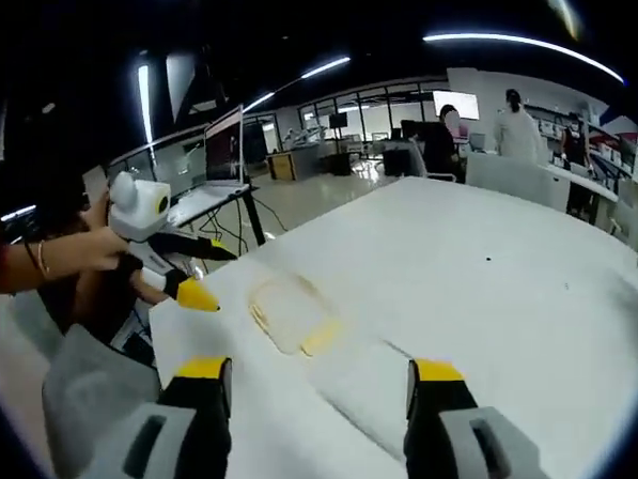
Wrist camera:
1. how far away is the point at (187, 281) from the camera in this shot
21.5 centimeters.
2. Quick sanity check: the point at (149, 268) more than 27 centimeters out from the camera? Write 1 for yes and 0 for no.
0
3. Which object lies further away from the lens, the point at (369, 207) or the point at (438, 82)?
The point at (438, 82).
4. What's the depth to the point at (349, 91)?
449.0 centimeters.
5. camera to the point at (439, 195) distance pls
75.6 centimeters.
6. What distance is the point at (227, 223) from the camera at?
307.2 centimeters.
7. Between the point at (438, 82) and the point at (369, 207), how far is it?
513.2 centimeters.
